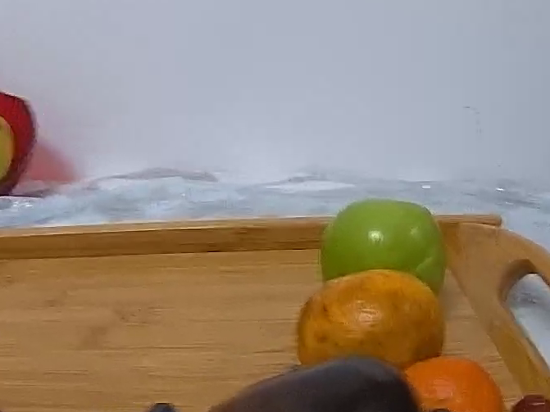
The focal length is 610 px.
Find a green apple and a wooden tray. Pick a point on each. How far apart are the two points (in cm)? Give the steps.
Green apple: at (376, 233), depth ≈ 25.8 cm
Wooden tray: at (102, 322), depth ≈ 28.3 cm
Offset in the image plane ≈ 13.4 cm
Depth offset = 28.3 − 25.8 = 2.5 cm
Distance = √(offset in the image plane² + depth offset²) = √(13.4² + 2.5²) = 13.6 cm
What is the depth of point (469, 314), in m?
0.28
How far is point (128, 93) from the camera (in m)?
0.66
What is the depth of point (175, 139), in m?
0.68
